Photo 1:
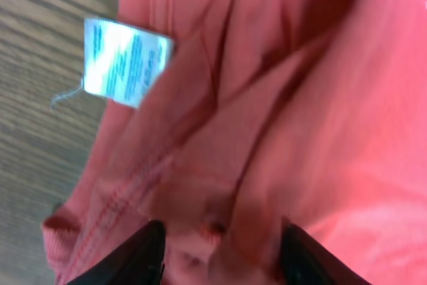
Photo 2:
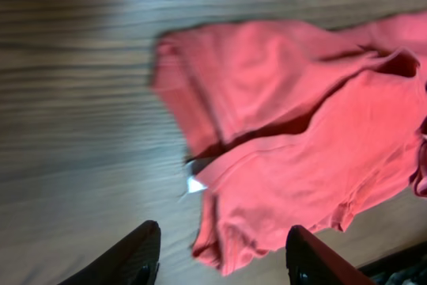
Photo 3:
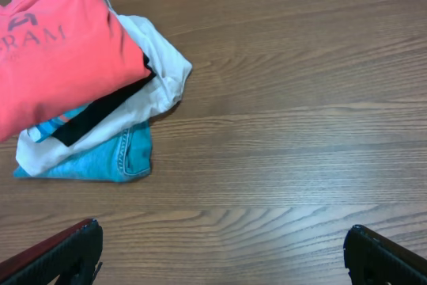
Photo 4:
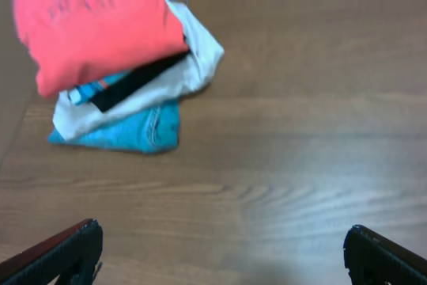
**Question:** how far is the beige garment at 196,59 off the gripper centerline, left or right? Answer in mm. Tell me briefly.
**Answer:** 50 millimeters left.

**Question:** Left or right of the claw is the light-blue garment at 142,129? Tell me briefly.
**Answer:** I'm going with left.

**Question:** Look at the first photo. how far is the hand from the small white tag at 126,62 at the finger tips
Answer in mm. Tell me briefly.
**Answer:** 82 millimeters, roughly.

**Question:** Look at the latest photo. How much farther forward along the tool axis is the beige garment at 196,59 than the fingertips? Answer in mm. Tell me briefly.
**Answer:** 397 millimeters more.

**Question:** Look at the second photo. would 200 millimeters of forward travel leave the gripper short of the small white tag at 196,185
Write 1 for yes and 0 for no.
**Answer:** 0

